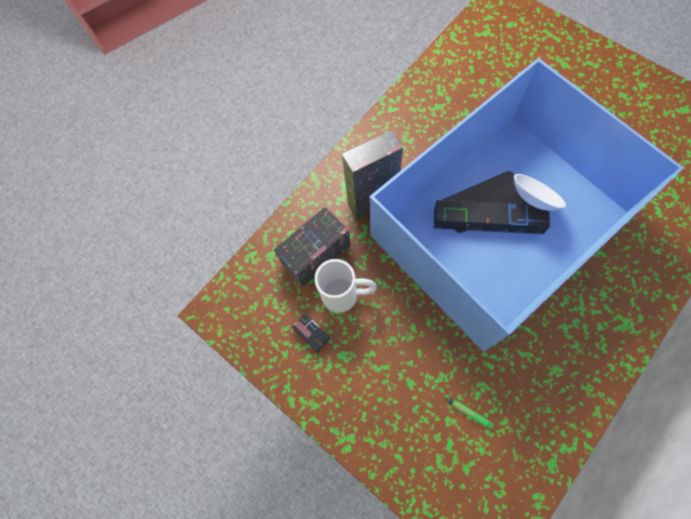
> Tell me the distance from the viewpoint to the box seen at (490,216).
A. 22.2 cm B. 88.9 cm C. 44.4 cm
B. 88.9 cm
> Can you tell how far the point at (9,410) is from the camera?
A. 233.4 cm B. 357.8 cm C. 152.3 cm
C. 152.3 cm
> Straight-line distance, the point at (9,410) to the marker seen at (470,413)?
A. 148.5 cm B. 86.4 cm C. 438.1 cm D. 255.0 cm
A. 148.5 cm
